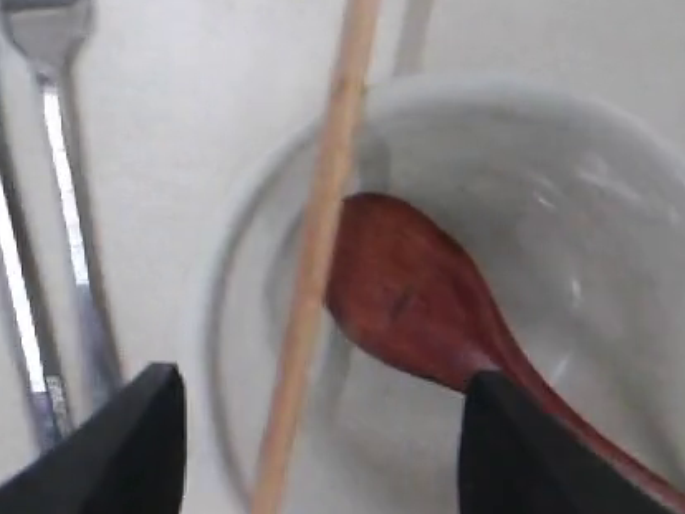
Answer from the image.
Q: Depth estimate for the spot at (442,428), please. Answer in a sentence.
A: The scene depth at the spot at (442,428) is 9.4 inches.
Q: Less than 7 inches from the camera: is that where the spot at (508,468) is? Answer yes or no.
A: yes
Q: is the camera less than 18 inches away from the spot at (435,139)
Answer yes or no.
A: yes
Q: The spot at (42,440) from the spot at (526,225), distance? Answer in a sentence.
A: The spot at (526,225) lies at a distance from the spot at (42,440) of about 6.2 inches.
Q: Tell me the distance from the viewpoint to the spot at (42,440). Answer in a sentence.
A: The depth of the spot at (42,440) is 9.7 inches.
